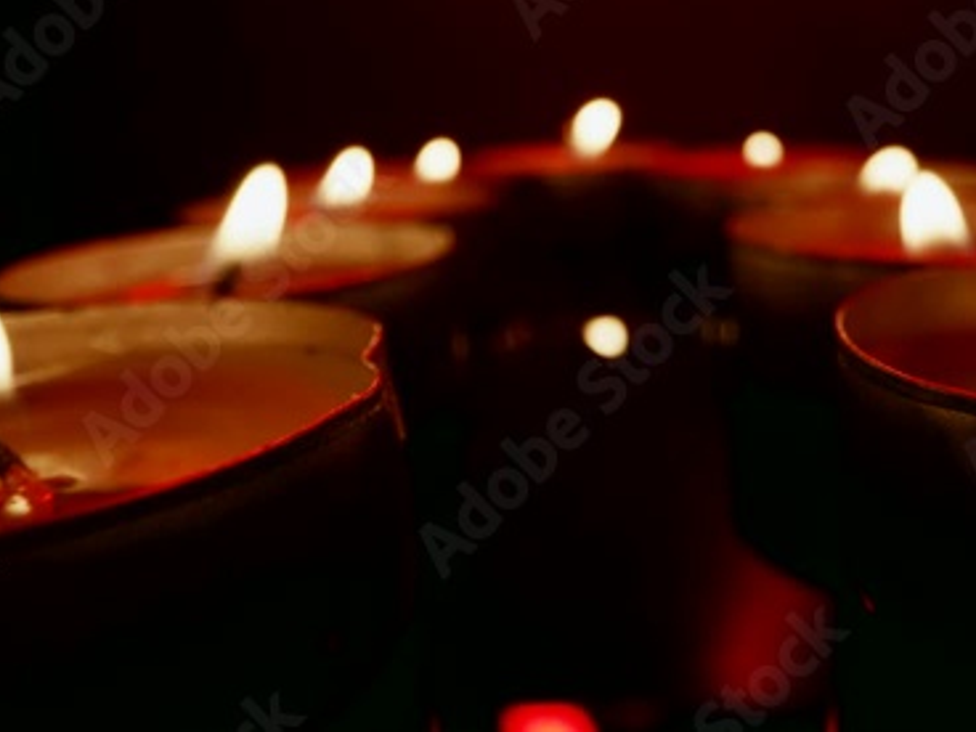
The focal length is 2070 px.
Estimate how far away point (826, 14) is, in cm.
25.2
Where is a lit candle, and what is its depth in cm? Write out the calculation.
Pixel: (266, 271)
Opposite edges: (1, 271), (441, 277)
Apparent span = √((441 − 1)² + (277 − 271)²) = 440 px
Actual span ≈ 3.8 cm
Distance = focal length × actual span ÷ apparent span = 2070 × 3.8 ÷ 440 = 17.9 cm
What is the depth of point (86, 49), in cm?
25.4
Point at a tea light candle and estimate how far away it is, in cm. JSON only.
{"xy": [905, 242], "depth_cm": 16.7}
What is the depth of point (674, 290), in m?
0.199
